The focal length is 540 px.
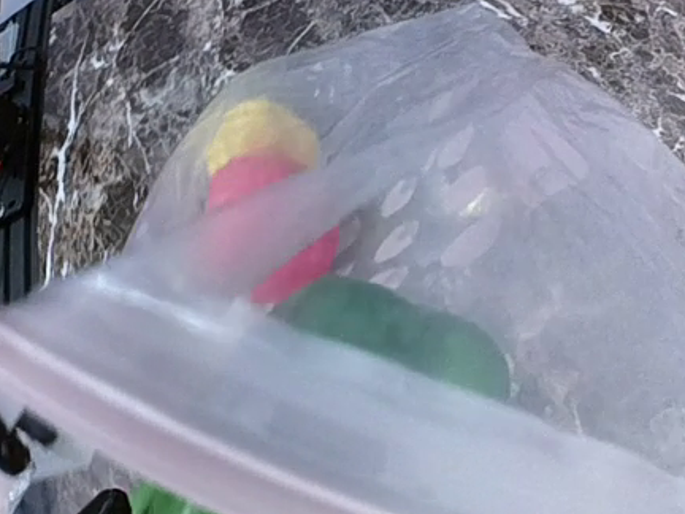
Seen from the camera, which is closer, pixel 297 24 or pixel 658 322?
pixel 658 322

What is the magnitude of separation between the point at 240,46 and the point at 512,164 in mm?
234

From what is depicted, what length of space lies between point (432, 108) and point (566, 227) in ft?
0.374

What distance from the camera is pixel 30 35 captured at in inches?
20.60

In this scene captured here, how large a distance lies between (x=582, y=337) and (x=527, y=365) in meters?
0.034

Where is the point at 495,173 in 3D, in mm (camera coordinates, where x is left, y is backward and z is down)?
(-91, -313, -49)

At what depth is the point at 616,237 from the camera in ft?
0.924

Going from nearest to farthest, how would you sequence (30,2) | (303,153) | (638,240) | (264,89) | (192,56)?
1. (638,240)
2. (303,153)
3. (264,89)
4. (192,56)
5. (30,2)

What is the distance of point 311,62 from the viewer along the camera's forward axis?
37.9 centimetres

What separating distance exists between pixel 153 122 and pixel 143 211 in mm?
78

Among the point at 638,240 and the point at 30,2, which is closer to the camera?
the point at 638,240

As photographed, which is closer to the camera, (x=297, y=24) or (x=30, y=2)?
(x=297, y=24)

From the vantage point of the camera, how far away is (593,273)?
11.04 inches

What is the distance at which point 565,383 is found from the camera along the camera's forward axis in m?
0.267

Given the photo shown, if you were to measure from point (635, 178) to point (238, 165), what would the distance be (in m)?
0.257

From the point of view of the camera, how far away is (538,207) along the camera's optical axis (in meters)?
0.300

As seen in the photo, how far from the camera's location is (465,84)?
1.100 ft

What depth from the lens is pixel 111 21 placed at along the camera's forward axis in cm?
47.4

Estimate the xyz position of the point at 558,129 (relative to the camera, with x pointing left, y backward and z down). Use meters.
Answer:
(-0.133, -0.309, -0.077)

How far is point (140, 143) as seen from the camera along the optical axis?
41.0 centimetres

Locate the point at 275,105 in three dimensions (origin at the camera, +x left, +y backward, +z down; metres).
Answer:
(0.047, -0.374, -0.108)

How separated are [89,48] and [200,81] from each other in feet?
0.545

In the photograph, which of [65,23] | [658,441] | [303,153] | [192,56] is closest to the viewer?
[658,441]
